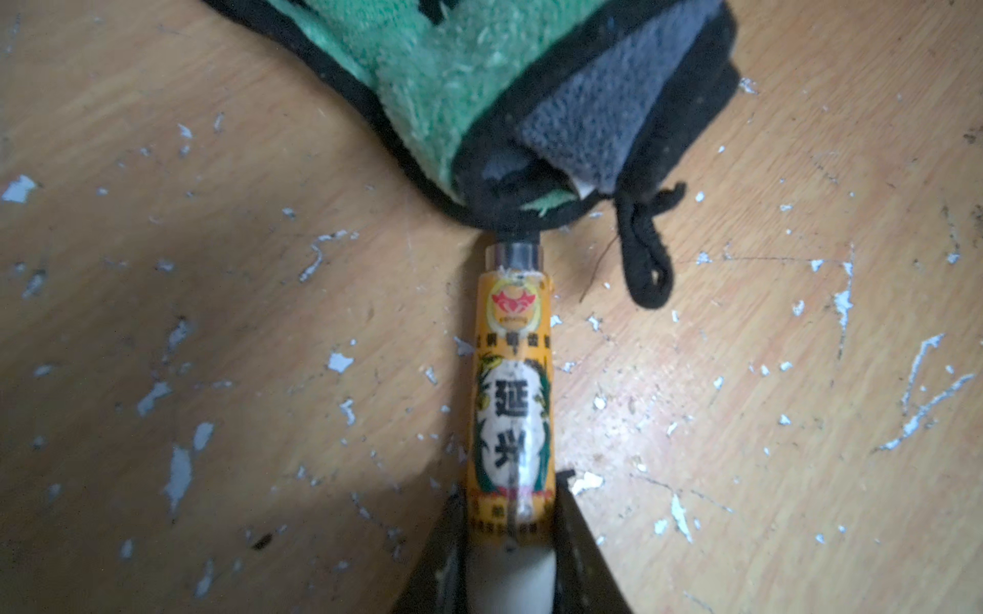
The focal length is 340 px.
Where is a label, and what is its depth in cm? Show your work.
Position in the image: (510, 465)
Edges: (472, 407), (551, 407)
Size in the image = 551 - 472 = 79 px
Real size ~ 1.9 cm
Depth = focal length * real size / size in the image = 340 * 1.9 / 79 = 8.2 cm
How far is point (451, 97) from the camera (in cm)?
7.5
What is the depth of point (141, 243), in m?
0.091
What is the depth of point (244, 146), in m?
0.098
